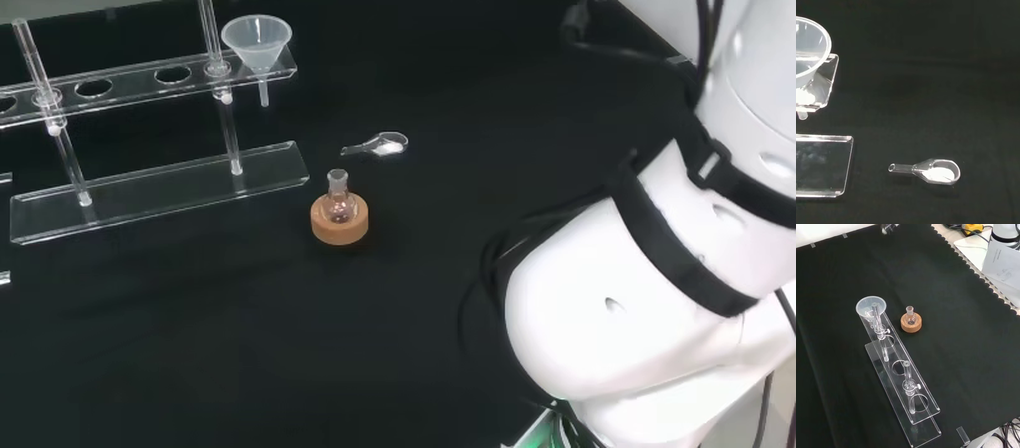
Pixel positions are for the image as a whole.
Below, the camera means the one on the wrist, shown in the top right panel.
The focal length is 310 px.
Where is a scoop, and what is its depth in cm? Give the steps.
Location: (932, 171)
Edge pixels: (888, 168), (960, 173)
Apparent size = sqrt((960 - 888)^2 + (173 - 168)^2) = 72 px
Physical size: about 10.8 cm
Distance from the camera = focal length * physical size / apparent size = 310 * 10.8 / 72 = 46.5 cm
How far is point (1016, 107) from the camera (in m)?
0.589
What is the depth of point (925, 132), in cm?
52.3
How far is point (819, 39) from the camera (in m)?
0.319
